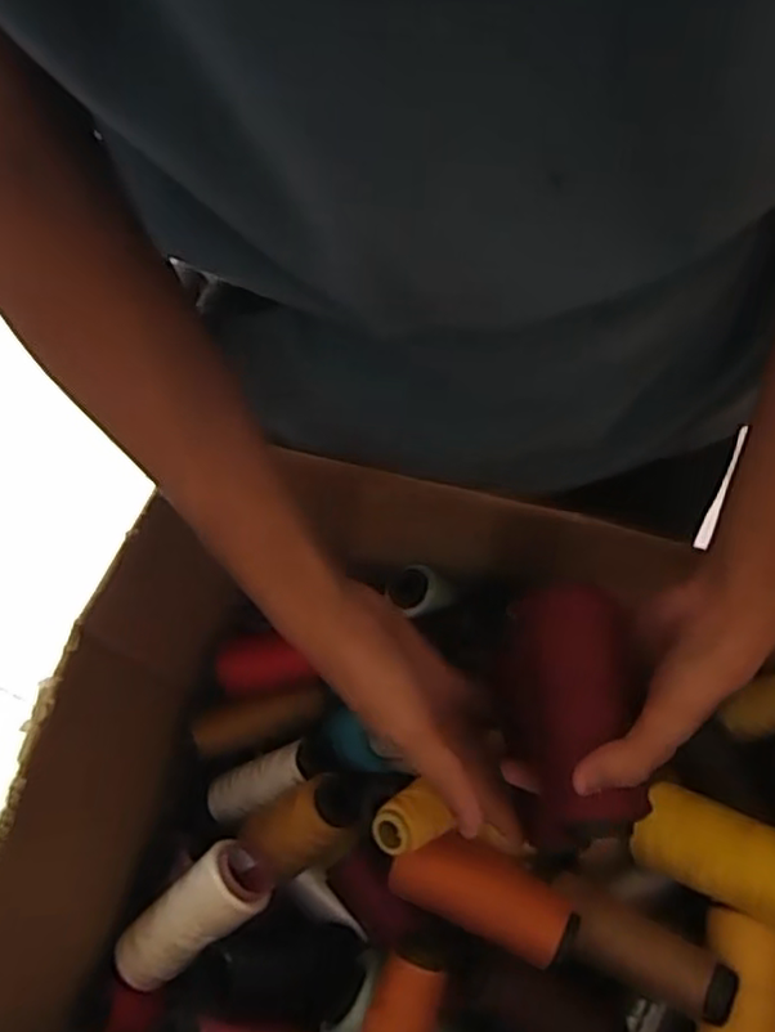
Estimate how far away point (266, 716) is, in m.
0.561
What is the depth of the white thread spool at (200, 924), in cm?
50.9
